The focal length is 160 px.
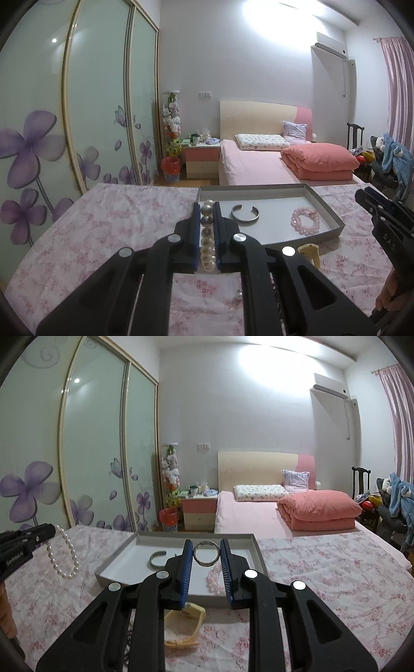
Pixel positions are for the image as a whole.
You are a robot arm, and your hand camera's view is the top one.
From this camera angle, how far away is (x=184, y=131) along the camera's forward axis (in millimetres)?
2210

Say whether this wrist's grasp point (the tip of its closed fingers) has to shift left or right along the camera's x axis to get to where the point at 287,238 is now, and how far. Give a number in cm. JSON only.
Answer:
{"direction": "right", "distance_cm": 16.4}

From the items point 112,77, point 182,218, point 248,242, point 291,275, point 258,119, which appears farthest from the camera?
point 258,119

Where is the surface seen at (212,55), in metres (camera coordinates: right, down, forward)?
(0.086, -1.565, 1.793)

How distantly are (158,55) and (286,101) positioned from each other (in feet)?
6.483

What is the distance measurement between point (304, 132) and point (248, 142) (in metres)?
0.991

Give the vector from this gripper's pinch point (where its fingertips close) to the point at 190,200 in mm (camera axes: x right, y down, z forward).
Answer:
(-44, 49, 285)

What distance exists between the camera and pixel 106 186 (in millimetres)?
473

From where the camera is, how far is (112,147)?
112.2 cm

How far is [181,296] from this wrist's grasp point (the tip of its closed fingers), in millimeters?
162

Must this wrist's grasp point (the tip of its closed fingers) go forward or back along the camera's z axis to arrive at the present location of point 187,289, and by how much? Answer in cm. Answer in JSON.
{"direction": "forward", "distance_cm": 5.5}

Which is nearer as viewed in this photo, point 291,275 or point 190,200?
point 291,275

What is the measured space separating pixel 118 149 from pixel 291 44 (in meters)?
2.737

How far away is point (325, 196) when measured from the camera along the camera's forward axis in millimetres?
393

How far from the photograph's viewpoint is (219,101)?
2037mm

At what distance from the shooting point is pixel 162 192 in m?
0.454

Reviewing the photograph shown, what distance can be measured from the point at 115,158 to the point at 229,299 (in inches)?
51.39

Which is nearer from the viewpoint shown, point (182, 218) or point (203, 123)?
point (182, 218)

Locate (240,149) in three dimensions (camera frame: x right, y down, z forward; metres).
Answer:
(0.387, -0.220, 1.795)

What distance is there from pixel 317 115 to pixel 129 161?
2.730 metres

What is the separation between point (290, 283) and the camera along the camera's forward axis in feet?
0.140

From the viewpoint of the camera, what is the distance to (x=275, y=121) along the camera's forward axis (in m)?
2.039

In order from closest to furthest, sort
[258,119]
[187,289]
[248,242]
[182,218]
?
[248,242], [187,289], [182,218], [258,119]

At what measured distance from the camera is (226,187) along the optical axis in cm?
41.8

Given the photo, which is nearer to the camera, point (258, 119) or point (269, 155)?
point (269, 155)

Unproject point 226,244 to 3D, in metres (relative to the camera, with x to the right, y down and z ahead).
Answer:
(0.010, 0.037, 0.072)

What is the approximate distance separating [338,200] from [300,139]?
1.905 metres
